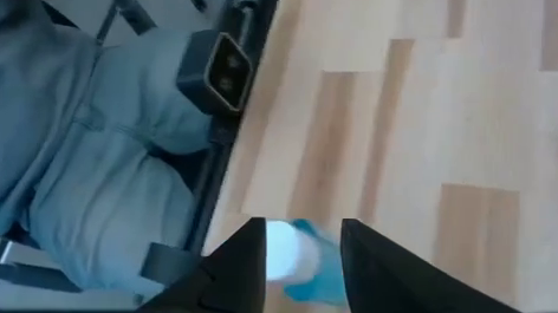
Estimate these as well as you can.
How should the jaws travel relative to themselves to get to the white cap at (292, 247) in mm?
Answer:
Left 1 millimeter, down 23 millimeters, forward 28 millimeters.
